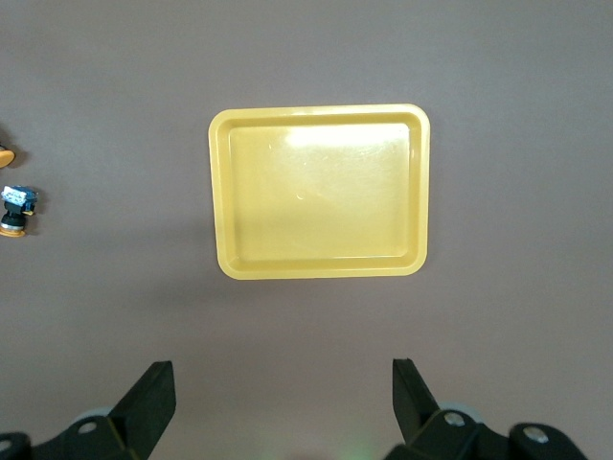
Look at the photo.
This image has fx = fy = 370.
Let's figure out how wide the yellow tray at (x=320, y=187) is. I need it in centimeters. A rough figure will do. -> 33 centimeters.
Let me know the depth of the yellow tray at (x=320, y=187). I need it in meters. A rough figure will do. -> 0.59 meters.
